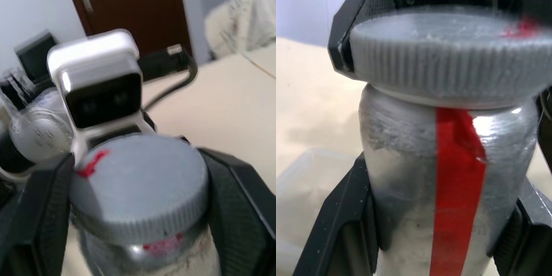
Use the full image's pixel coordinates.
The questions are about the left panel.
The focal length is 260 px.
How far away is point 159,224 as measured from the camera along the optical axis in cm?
7.3

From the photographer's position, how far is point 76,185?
0.087 m

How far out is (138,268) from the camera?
0.267 feet

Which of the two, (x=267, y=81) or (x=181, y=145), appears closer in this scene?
(x=181, y=145)

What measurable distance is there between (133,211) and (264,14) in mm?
1174

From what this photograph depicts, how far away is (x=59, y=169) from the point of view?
7.8 centimetres

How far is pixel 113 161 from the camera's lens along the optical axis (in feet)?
0.303

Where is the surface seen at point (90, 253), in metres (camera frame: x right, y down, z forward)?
(-0.017, 0.040, 0.089)

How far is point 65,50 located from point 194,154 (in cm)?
8.1

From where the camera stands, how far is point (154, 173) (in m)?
0.085

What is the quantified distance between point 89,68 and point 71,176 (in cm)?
6.1

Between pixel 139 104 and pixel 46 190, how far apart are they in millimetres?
88

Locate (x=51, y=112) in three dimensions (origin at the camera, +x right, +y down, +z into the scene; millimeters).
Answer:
(-77, -22, 228)

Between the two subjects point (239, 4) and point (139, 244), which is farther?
point (239, 4)

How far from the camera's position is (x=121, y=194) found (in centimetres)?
8.0

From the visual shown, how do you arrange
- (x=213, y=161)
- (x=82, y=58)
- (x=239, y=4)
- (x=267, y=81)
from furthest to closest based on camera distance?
(x=239, y=4) > (x=267, y=81) > (x=82, y=58) > (x=213, y=161)

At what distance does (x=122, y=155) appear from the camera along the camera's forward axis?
9.4 cm
